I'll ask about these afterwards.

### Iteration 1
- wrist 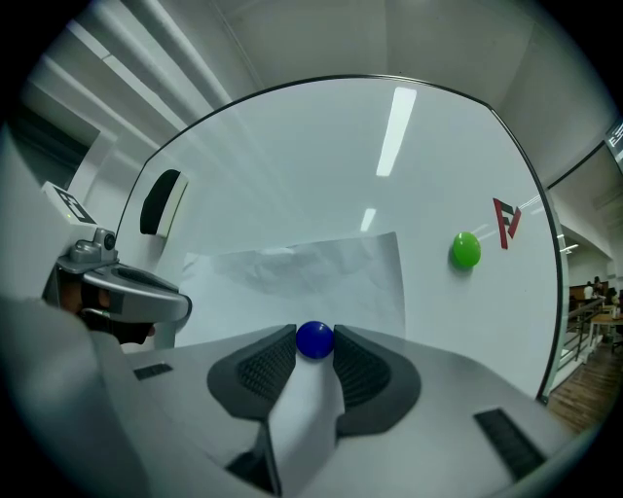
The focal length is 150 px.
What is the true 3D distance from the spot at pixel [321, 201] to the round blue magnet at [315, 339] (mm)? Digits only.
118
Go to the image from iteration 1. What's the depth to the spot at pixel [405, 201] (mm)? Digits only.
116

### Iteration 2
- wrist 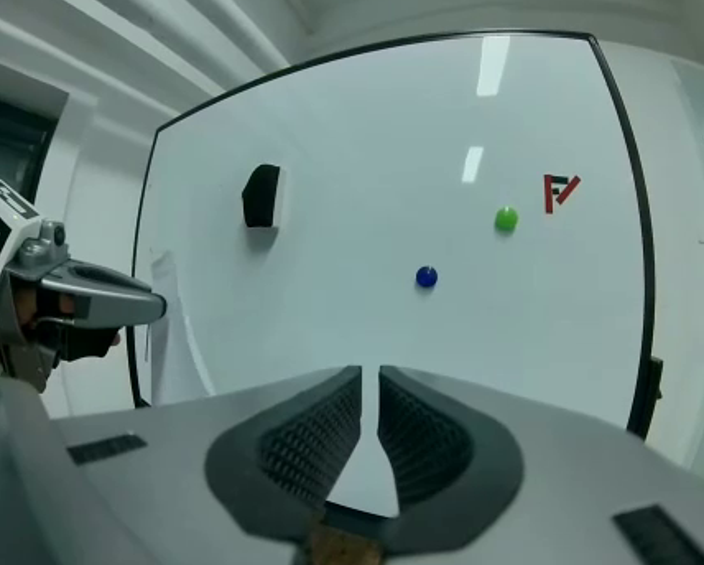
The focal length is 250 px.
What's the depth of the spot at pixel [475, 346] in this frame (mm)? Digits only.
324
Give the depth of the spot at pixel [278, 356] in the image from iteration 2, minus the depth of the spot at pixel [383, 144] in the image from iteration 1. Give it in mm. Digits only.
306
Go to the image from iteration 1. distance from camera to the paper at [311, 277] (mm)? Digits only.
118
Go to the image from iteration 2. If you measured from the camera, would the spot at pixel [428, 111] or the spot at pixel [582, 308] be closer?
spot at pixel [582, 308]
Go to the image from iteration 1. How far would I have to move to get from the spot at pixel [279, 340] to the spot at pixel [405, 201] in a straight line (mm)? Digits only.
149
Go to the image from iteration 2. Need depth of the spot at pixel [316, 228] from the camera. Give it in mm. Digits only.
404
